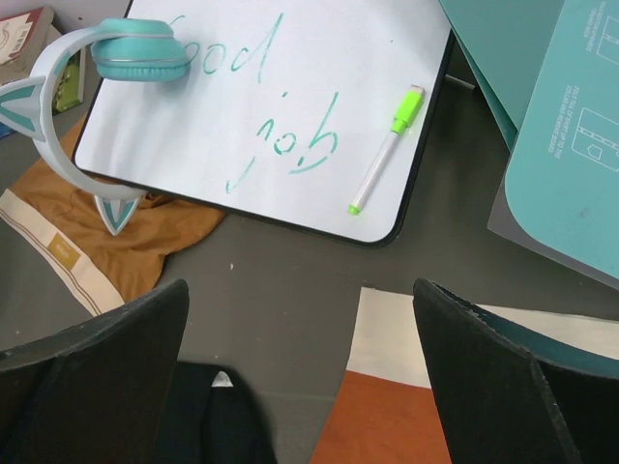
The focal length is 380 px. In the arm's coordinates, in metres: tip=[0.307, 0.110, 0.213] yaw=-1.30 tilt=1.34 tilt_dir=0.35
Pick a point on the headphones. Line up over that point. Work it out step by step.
Headphones: at (138, 50)
Where the gripper would land: (370, 357)
Gap right in the image ≈ -0.177 m
Gap up in the image ≈ 0.261 m
Image right, in the arm's axes = (cos(yaw), sin(yaw)) = (cos(-1.30), sin(-1.30)) = (0.267, -0.964)
Image up, in the arm's axes = (-sin(yaw), cos(yaw)) = (0.964, 0.267)
Move = gap right · image right + gap up · image up = -0.177 · (0.267, -0.964) + 0.261 · (0.964, 0.267) = (0.204, 0.240) m
Target = tip + move = (0.307, 0.110) + (0.204, 0.240) = (0.511, 0.350) m
Distance to move = √(0.204² + 0.240²) = 0.315 m
Lined up before moving (within 0.02 m)? 0.315 ≥ 0.02, so no
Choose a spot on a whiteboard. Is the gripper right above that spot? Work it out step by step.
Whiteboard: at (274, 126)
Where the gripper would land: (370, 357)
Gap right in the image ≈ -0.066 m
Gap up in the image ≈ 0.203 m
Image right, in the arm's axes = (cos(yaw), sin(yaw)) = (cos(-1.30), sin(-1.30)) = (0.267, -0.964)
Image up, in the arm's axes = (-sin(yaw), cos(yaw)) = (0.964, 0.267)
Move = gap right · image right + gap up · image up = -0.066 · (0.267, -0.964) + 0.203 · (0.964, 0.267) = (0.178, 0.118) m
Target = tip + move = (0.307, 0.110) + (0.178, 0.118) = (0.485, 0.228) m
Distance to move = √(0.178² + 0.118²) = 0.214 m
Lined up (within 0.02 m)? 0.214 ≥ 0.02, so no
